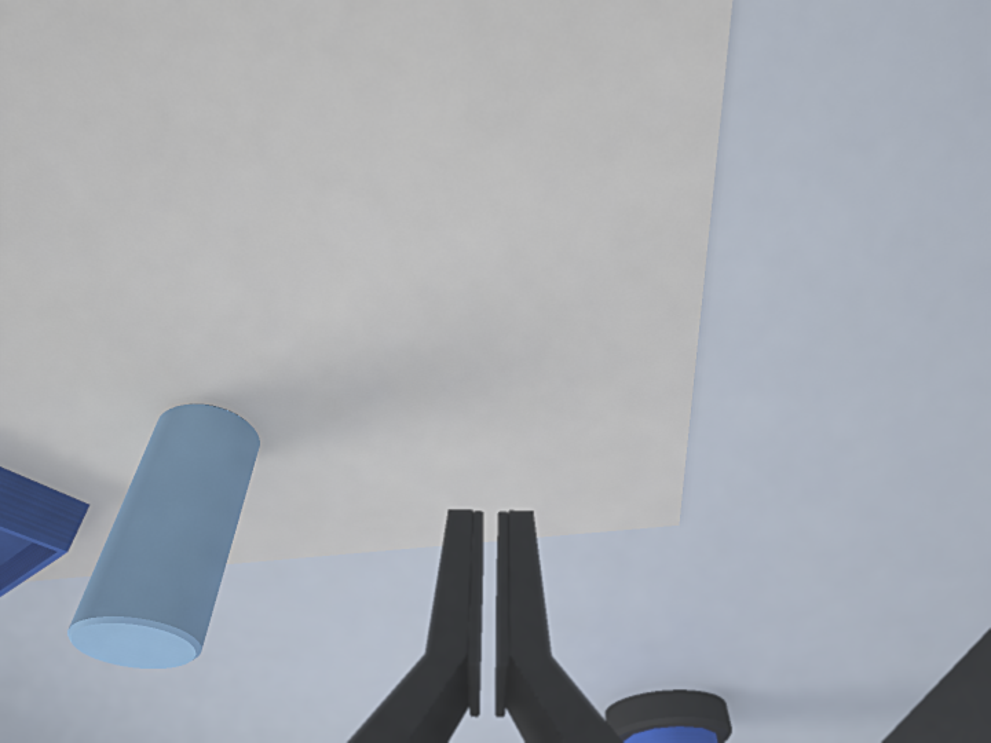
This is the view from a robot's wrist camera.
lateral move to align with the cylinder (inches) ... left 3.9
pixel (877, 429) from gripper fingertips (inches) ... 7.9
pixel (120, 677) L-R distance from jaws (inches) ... left 9.7
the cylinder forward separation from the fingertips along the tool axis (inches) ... 1.6
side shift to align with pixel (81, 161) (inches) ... left 4.2
